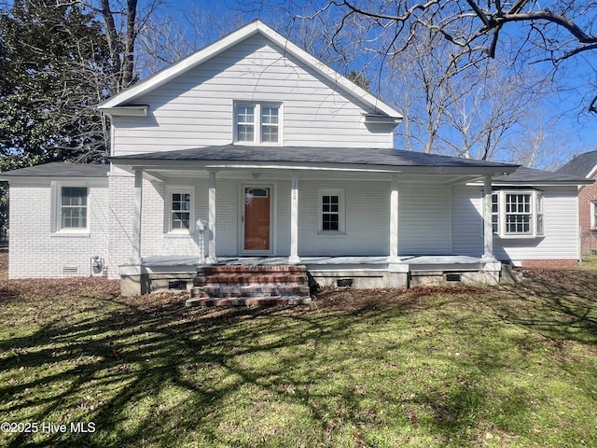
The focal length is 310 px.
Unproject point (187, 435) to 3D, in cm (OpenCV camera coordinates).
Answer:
(-102, 193, 285)

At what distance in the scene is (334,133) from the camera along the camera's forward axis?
10734 mm

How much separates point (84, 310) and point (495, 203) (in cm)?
1359

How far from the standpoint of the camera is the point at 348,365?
4.13m

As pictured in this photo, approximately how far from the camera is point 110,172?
9.73 metres

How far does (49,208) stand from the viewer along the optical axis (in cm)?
1005

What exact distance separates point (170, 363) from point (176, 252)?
6.27 m

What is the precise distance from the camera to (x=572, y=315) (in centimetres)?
627

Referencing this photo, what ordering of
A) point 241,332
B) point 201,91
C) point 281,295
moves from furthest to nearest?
point 201,91 → point 281,295 → point 241,332

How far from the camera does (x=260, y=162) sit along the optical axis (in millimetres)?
8047

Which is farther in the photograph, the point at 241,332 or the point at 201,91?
the point at 201,91

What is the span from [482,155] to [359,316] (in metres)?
25.3

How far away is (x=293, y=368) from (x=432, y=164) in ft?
21.9

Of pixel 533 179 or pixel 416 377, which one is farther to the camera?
pixel 533 179

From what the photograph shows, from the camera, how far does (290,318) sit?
20.1 ft

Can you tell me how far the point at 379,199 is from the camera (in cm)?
1086

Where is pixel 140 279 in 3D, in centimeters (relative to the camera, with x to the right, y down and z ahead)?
(-402, 141, 793)

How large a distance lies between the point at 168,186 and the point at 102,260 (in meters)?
3.31

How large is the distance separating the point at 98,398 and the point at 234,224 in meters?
7.05

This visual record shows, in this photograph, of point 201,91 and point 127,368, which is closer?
point 127,368

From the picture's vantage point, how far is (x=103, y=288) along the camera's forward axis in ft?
28.2

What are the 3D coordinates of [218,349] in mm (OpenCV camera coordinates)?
(-1198, 1885, 4688)

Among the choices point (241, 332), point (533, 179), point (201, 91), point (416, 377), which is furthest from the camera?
point (533, 179)
